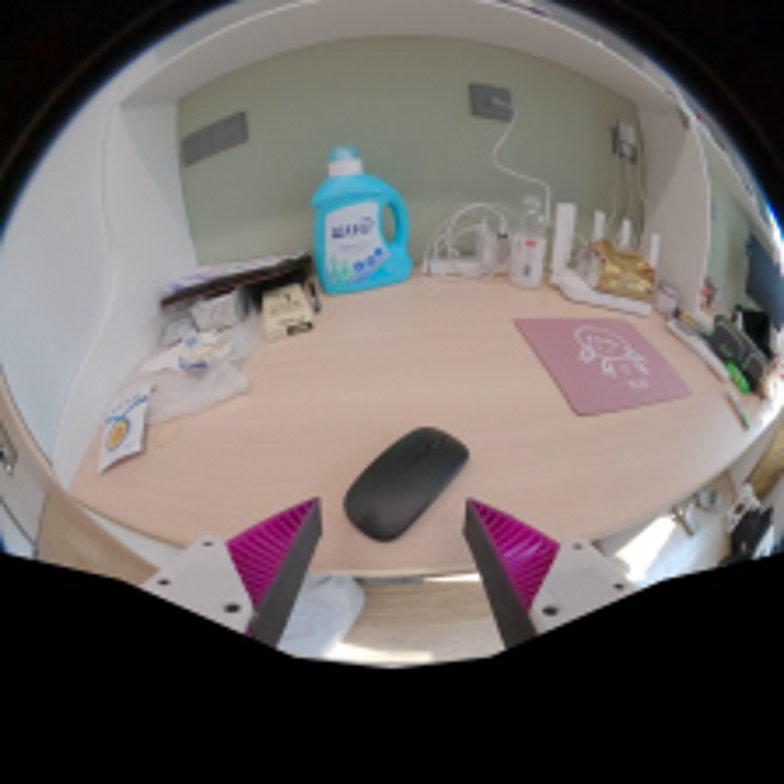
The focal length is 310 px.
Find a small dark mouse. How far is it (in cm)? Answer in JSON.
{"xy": [404, 481], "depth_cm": 21.6}
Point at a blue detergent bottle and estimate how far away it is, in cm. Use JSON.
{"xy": [351, 250], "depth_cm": 48.8}
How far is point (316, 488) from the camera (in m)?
0.242
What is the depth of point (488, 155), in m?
0.468
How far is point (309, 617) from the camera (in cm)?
51.6
